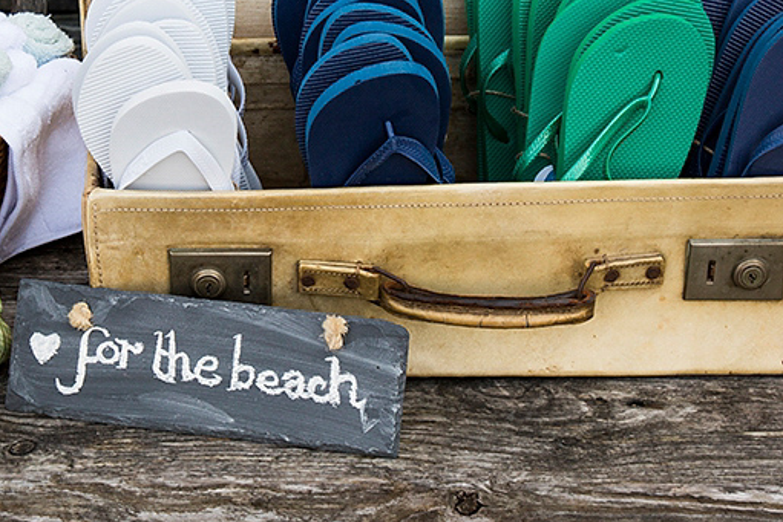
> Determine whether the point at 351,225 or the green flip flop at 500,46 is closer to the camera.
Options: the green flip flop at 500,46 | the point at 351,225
the point at 351,225
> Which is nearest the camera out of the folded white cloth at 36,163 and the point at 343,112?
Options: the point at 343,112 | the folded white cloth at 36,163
the point at 343,112
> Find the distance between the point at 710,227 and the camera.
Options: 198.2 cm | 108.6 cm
108.6 cm
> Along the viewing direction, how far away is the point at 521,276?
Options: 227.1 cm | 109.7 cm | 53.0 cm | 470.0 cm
109.7 cm
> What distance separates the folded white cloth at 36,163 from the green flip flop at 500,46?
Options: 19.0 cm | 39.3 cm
39.3 cm
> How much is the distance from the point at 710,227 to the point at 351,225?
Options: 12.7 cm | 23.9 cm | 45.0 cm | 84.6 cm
23.9 cm
